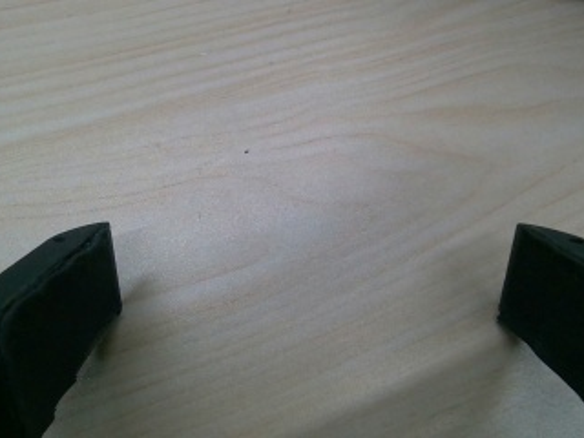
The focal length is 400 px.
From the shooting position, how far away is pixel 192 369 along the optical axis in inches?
3.51

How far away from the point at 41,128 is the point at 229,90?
0.194 ft

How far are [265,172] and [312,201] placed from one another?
16mm

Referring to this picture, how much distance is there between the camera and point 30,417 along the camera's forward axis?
0.193 feet

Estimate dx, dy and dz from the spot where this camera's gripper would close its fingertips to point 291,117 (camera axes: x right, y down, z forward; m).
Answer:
(-0.005, -0.039, 0.009)

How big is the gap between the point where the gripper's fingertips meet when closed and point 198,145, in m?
0.04

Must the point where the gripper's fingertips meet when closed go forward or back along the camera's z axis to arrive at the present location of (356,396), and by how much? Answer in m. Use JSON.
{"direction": "back", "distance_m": 0.026}

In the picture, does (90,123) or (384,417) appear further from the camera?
(90,123)

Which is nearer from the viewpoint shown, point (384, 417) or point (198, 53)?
point (384, 417)

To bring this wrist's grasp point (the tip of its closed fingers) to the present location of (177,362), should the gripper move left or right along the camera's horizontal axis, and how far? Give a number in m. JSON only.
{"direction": "left", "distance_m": 0.031}

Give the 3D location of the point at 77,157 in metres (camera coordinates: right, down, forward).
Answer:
(-0.063, -0.018, 0.114)

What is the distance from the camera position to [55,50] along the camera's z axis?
133 mm

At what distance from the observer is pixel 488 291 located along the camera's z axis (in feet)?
0.33

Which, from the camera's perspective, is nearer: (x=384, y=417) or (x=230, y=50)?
(x=384, y=417)

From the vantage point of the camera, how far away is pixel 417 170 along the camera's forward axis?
0.378ft

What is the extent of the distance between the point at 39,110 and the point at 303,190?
0.09m

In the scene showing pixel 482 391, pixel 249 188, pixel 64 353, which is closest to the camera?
pixel 64 353

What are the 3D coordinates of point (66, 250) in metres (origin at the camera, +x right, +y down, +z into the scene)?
(-0.042, 0.006, 0.071)

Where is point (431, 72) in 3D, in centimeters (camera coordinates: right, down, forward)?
(4.6, -4.9, 13.3)

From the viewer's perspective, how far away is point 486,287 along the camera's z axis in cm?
10.0

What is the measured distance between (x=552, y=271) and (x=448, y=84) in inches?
3.13

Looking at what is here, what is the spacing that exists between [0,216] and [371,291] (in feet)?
0.33

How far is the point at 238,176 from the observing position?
0.11m

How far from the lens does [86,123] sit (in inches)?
4.70

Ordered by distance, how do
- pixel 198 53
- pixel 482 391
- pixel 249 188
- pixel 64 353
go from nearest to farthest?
pixel 64 353 < pixel 482 391 < pixel 249 188 < pixel 198 53

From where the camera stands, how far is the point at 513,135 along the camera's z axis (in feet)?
0.40

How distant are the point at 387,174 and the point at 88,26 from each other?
118 mm
